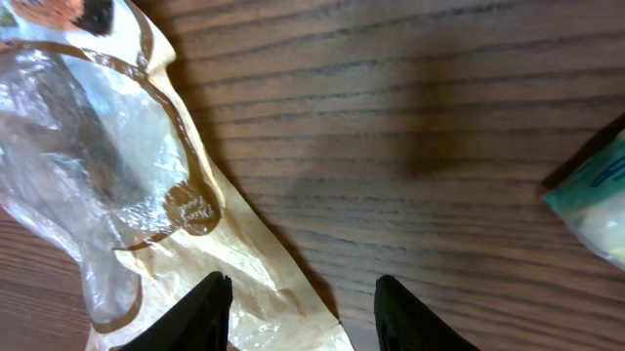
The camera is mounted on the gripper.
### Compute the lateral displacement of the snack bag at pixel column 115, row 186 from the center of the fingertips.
That's 83mm to the left.

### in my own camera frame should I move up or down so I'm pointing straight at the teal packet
Looks like up.

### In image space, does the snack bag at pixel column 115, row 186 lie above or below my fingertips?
The snack bag at pixel column 115, row 186 appears above the fingertips in the picture.

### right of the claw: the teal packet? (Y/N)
Y.

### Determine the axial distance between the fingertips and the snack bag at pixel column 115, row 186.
Approximately 47mm.

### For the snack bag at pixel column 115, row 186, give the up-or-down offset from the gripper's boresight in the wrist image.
11mm up relative to the gripper axis.

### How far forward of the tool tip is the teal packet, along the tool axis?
About 11mm.

